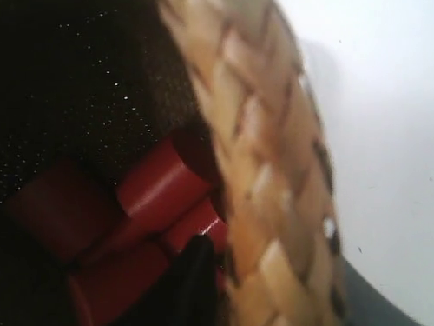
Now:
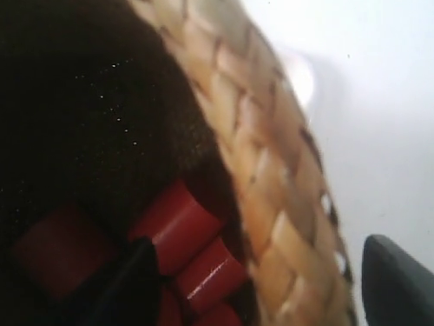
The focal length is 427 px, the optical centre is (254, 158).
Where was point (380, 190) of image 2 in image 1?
[371, 161]
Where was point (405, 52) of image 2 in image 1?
[394, 35]
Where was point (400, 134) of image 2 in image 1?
[389, 110]
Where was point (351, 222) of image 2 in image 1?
[344, 191]
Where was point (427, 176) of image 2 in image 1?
[414, 148]
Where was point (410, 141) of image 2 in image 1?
[398, 116]
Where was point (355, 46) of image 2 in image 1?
[348, 29]
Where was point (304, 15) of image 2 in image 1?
[301, 1]
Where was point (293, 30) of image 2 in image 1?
[291, 15]
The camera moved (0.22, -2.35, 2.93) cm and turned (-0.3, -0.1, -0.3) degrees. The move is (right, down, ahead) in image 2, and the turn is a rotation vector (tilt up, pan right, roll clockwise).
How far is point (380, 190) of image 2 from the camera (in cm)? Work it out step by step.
In image 1: (371, 161)
Lens distortion: small
Corrected for the turn = (371, 161) rotated by (0.3, 0.1, 0.3) degrees = (372, 159)
Shift in y = 159 − 190 = -31 px
Pixels from centre = 159 − 158 = 1 px
Depth = (focal length × move down − pixels from centre × move ahead) ÷ shift = (427 × (-2.35) − 1 × 2.93) ÷ (-31) = (-1003.45 − 2.93) ÷ (-31) = -1006.38 ÷ (-31) = 32.5 cm
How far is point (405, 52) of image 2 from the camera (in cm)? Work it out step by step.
In image 1: (394, 35)
Lens distortion: small
Corrected for the turn = (394, 35) rotated by (0.3, 0.1, 0.3) degrees = (396, 33)
Shift in y = 33 − 52 = -19 px
Pixels from centre = 33 − 158 = -125 px
Depth = (focal length × move down − pixels from centre × move ahead) ÷ shift = (427 × (-2.35) − (-125) × 2.93) ÷ (-19) = (-1003.45 − (-366.25)) ÷ (-19) = -637.2 ÷ (-19) = 33.5 cm
